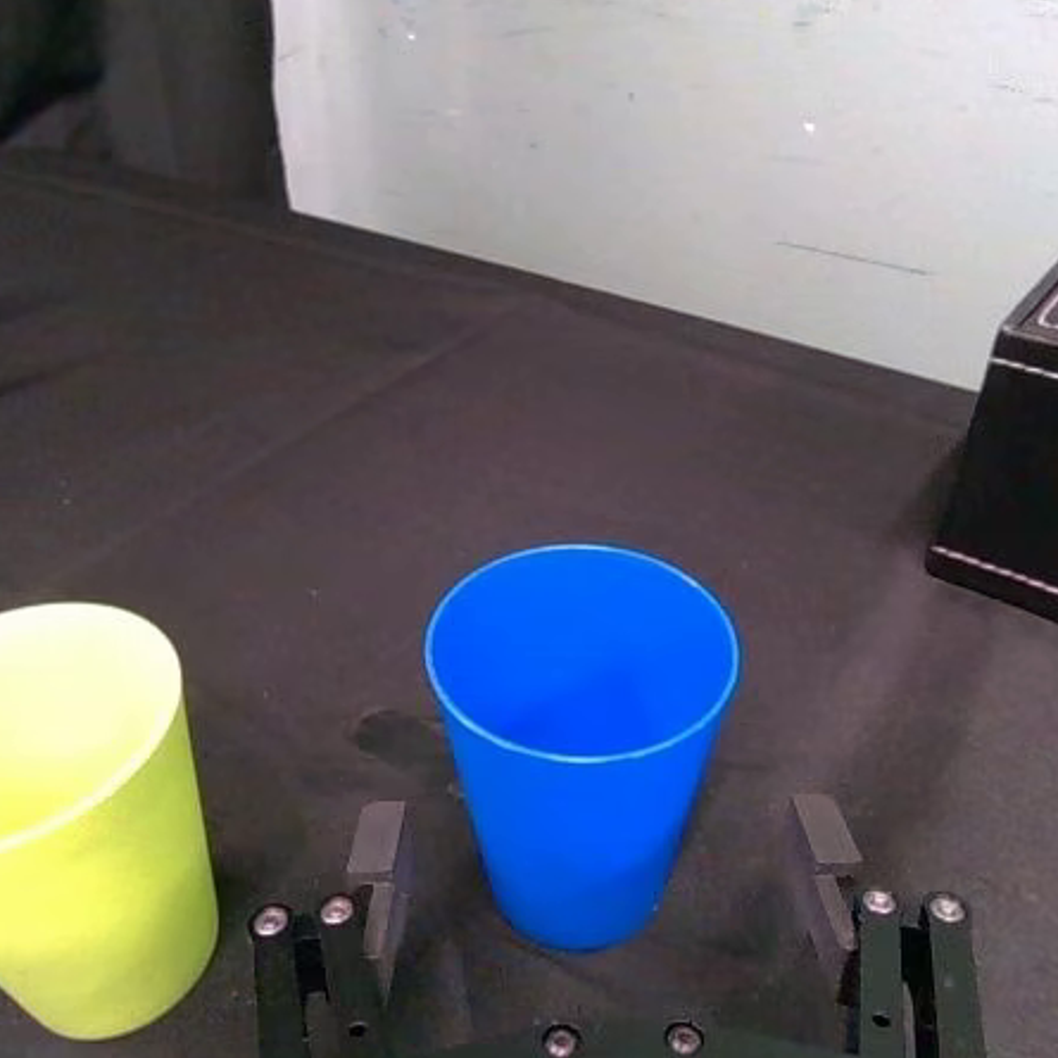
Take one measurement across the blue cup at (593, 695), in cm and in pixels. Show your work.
Physical size ≈ 9.2 cm
Opposite edges: (549, 544), (656, 912)
Apparent size = √((656 − 549)² + (912 − 544)²) = 383 px
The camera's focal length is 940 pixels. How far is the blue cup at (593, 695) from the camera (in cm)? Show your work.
Distance = focal length × physical size ÷ apparent size = 940 × 9.2 ÷ 383 = 22.6 cm
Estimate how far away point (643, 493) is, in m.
0.379
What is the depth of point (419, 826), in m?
0.252
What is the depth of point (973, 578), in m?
0.326
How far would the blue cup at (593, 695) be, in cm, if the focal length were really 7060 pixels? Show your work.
Distance = focal length × physical size ÷ apparent size = 7060 × 9.2 ÷ 383 = 169.6 cm
